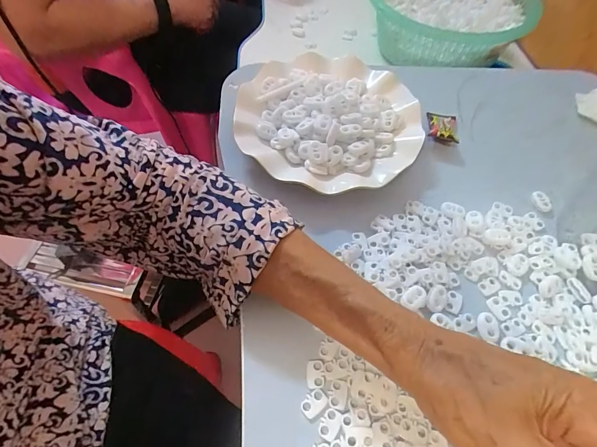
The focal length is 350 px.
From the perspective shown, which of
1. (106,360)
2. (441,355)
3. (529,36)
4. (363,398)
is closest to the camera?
(441,355)

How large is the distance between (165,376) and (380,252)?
0.309 meters

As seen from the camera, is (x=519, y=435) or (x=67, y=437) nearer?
(x=519, y=435)

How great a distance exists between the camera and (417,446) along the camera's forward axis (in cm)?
22.1

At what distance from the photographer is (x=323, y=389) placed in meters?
0.240

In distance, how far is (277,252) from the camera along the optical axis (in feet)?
0.755

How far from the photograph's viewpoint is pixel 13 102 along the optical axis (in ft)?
0.612

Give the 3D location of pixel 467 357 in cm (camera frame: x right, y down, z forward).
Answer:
(8.2, 6.5, 17.1)

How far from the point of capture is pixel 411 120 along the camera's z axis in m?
0.360

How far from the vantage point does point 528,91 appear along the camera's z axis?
16.77 inches

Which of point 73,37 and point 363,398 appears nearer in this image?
point 363,398

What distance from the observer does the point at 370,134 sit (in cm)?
34.3

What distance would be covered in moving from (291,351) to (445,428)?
116 mm

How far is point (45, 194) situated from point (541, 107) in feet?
1.620

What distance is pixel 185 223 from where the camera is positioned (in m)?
0.251

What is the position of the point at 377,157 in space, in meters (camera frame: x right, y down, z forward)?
(0.076, -0.063, 0.340)

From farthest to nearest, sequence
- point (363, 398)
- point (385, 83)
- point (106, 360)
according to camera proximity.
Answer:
point (385, 83) > point (106, 360) > point (363, 398)

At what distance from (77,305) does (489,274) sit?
396mm

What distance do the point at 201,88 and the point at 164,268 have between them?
58.5 cm

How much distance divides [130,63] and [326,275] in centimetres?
62.6

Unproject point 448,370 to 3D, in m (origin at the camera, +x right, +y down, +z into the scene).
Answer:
(0.072, 0.071, 0.170)

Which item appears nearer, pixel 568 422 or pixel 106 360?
pixel 568 422

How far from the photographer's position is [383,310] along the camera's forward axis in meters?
0.199
